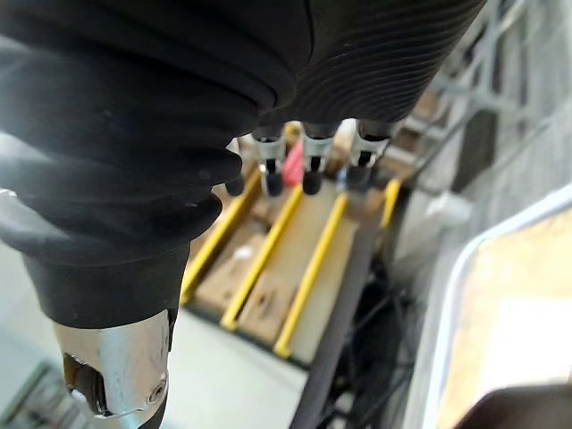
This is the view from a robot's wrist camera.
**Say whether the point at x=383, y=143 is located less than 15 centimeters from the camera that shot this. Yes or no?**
Yes

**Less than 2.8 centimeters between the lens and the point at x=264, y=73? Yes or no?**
No

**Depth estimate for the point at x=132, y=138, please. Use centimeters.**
The point at x=132, y=138 sits about 4.7 centimeters away.

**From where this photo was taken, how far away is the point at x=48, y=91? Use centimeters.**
Its depth is about 3.9 centimeters.

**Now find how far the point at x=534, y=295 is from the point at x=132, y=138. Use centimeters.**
Just about 27.5 centimeters.

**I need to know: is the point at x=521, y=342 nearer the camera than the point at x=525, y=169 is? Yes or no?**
Yes

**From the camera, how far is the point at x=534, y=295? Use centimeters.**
The point at x=534, y=295 sits about 20.2 centimeters away.

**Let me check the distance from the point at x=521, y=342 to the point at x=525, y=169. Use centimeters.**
Just about 105.9 centimeters.

